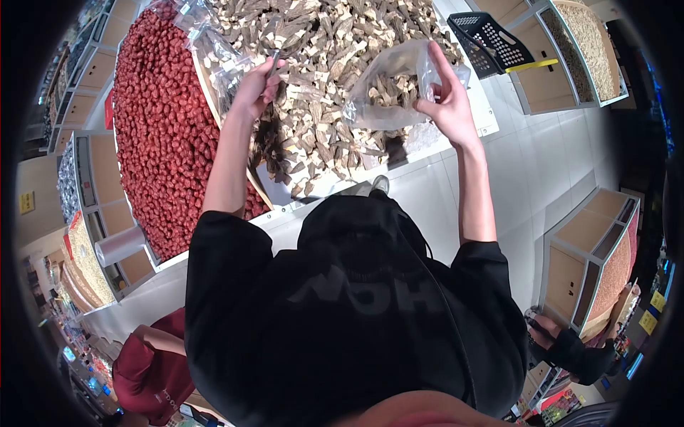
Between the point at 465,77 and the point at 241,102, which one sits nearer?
the point at 241,102

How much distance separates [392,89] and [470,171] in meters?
0.260

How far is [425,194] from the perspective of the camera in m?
1.522

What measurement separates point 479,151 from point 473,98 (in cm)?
43.2

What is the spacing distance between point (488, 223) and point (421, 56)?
0.279 meters

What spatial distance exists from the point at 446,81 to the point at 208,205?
0.414 m

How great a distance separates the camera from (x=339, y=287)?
24.3 centimetres

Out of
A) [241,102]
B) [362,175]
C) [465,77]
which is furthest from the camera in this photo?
[362,175]

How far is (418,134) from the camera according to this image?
55.3 cm

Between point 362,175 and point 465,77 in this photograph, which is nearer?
point 465,77

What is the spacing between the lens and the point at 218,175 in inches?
12.22

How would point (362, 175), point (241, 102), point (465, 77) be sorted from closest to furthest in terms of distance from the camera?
point (241, 102), point (465, 77), point (362, 175)

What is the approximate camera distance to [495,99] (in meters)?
1.306

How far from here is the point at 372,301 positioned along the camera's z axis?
0.246 m

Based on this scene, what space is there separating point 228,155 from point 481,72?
1305 millimetres

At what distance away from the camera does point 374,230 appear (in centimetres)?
46.0

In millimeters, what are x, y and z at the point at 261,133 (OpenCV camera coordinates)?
(-210, -181, 478)

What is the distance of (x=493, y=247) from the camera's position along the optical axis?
0.310 m

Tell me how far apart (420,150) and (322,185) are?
28.6cm

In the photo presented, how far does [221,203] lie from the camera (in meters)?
0.319

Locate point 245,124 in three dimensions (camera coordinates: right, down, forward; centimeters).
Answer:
(-17.3, -14.2, 31.9)

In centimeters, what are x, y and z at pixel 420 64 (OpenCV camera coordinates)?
(10.4, -20.7, 25.1)
